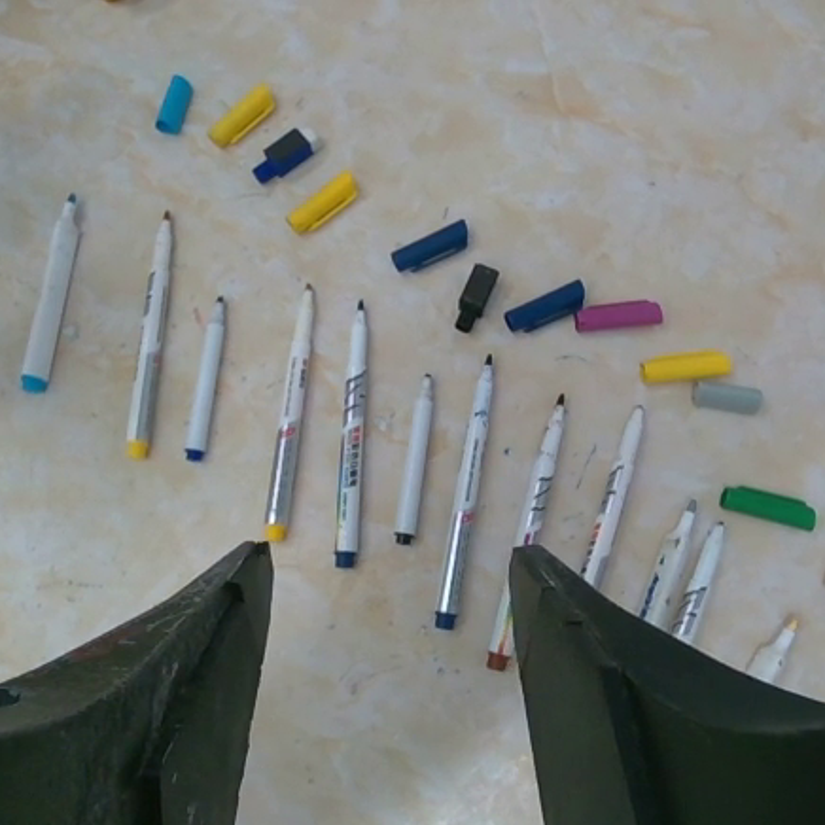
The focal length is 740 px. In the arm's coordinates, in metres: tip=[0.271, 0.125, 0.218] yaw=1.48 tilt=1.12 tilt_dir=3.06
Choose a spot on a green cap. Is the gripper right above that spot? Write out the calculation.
Green cap: pixel (742, 498)
Where the gripper would land: (406, 605)
Offset right in the picture ≈ 0.157 m
Offset up in the picture ≈ 0.048 m
Picture right, in the arm's axes = (cos(yaw), sin(yaw)) = (cos(1.48), sin(1.48)) = (0.091, 0.996)
Picture up, in the arm's axes = (-sin(yaw), cos(yaw)) = (-0.996, 0.091)
Move = offset right × picture right + offset up × picture up = 0.157 × (0.091, 0.996) + 0.048 × (-0.996, 0.091) = (-0.034, 0.161) m
Goal = tip + move = (0.271, 0.125) + (-0.034, 0.161) = (0.237, 0.286) m
Length of the move = √((-0.034)² + 0.161²) = 0.165 m
Lined up (within 0.02 m)? 0.165 ≥ 0.02, so no
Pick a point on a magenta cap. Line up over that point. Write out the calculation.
Magenta cap: pixel (642, 313)
Where the gripper would land: (406, 605)
Offset right in the picture ≈ 0.117 m
Offset up in the picture ≈ 0.141 m
Picture right, in the arm's axes = (cos(yaw), sin(yaw)) = (cos(1.48), sin(1.48)) = (0.091, 0.996)
Picture up, in the arm's axes = (-sin(yaw), cos(yaw)) = (-0.996, 0.091)
Move = offset right × picture right + offset up × picture up = 0.117 × (0.091, 0.996) + 0.141 × (-0.996, 0.091) = (-0.130, 0.129) m
Goal = tip + move = (0.271, 0.125) + (-0.130, 0.129) = (0.141, 0.254) m
Length of the move = √((-0.130)² + 0.129²) = 0.183 m
Lined up before moving (within 0.02 m)? 0.183 ≥ 0.02, so no
